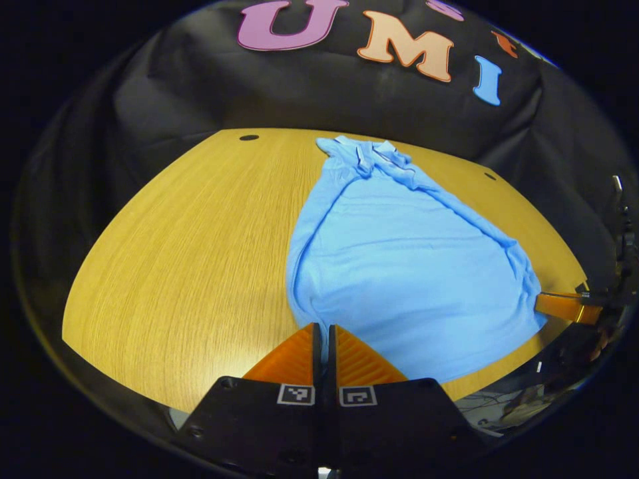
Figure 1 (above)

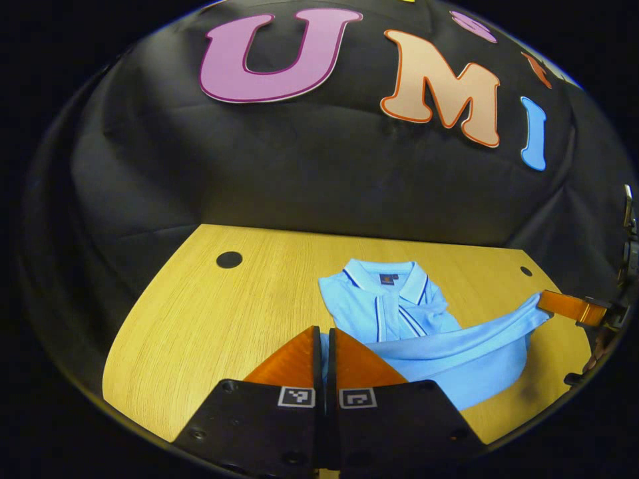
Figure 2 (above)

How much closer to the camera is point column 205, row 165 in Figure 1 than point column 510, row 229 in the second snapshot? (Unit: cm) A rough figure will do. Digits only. 12
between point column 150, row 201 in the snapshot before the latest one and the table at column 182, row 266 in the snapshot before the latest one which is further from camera point column 150, row 201 in the snapshot before the latest one
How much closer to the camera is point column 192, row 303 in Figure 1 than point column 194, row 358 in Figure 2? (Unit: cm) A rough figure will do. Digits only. 4
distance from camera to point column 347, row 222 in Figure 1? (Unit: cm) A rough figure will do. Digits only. 25
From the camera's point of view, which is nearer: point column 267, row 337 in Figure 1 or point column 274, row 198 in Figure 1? point column 267, row 337 in Figure 1
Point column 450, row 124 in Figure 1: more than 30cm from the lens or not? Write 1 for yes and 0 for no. 1
